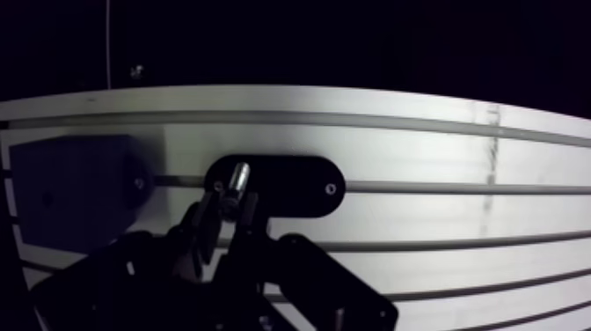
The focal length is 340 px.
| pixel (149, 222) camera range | 26.2 cm |
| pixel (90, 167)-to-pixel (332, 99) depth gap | 5.2 cm |
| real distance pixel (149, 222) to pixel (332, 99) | 17.8 cm |
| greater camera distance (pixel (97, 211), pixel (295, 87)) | pixel (295, 87) |
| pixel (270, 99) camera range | 24.4 cm |
